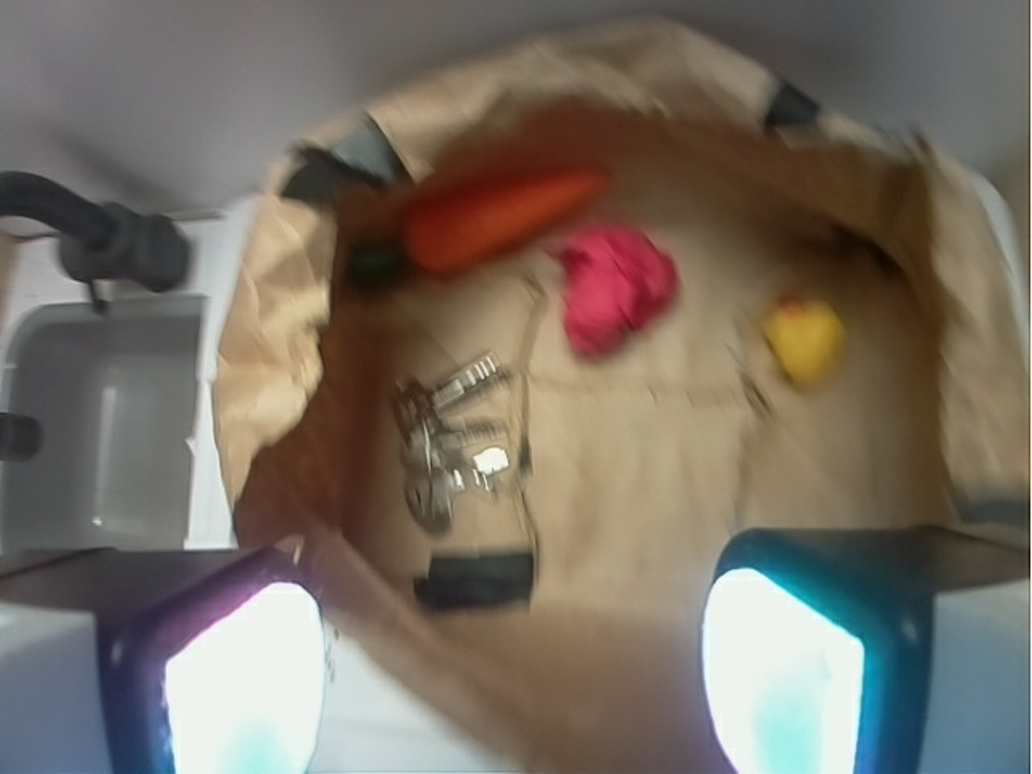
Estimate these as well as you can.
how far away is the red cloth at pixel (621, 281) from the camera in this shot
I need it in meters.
0.22 meters
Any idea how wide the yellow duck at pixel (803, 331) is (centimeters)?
3 centimeters
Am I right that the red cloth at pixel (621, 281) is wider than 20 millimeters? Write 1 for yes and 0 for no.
1
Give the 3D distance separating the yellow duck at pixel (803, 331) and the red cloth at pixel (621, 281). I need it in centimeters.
8 centimeters
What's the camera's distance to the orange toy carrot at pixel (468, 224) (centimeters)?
24 centimeters
